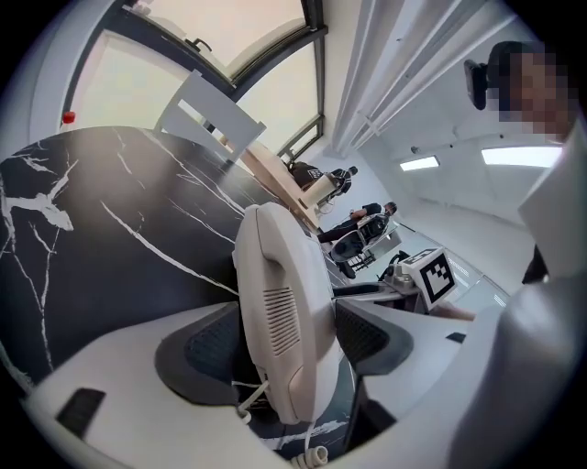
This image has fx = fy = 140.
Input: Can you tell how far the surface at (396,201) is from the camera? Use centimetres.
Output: ~363.8 centimetres
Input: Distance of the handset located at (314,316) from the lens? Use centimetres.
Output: ~8.0 centimetres
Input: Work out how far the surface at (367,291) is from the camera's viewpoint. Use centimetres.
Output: ~21.5 centimetres
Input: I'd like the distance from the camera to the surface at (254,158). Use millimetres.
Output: ~530 millimetres
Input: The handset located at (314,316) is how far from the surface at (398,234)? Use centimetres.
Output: ~470.4 centimetres
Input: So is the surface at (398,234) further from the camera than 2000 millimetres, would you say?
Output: Yes
